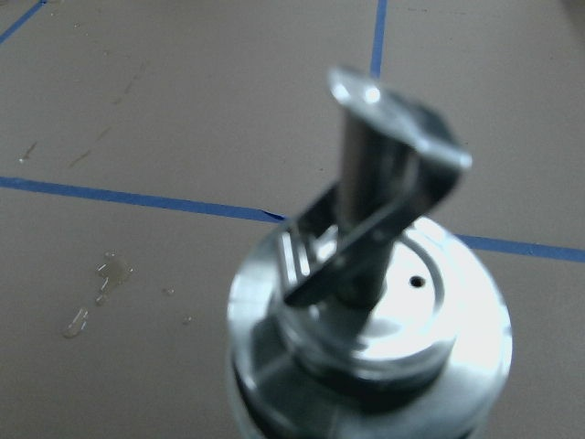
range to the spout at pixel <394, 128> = 4.8 inches
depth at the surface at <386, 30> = 18.1 inches
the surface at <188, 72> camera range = 16.2 inches
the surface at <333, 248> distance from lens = 6.3 inches
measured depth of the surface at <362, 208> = 5.5 inches
